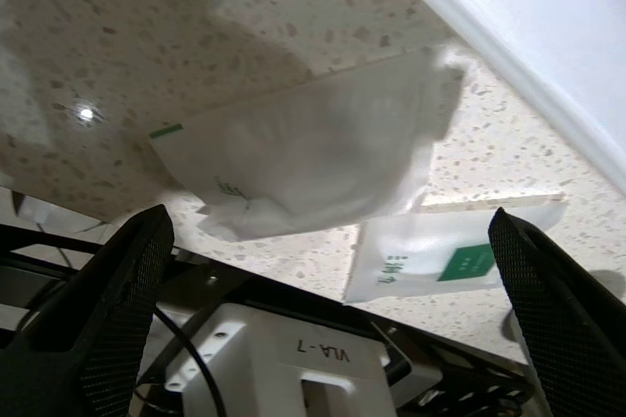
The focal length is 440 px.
**Question:** If the image centre were the origin and the x-axis pointed right, would the green-square sachet located at 451,262's x value be positive or negative?
**Answer:** Positive

**Question:** Which of the plain sachet located at 309,160 or the green-square sachet located at 451,262 sits with a smaller gap to the image's lower border?
**Answer:** The green-square sachet

**Question:** When handing tools across in bottom-to-top image order, which of the green-square sachet located at 451,262 or the plain sachet located at 309,160 passes over last?
**Answer:** The plain sachet

**Question:** Say the green-square sachet located at 451,262 is blown rightward. Does it drift toward the middle or the edge of the image?
**Answer:** The edge

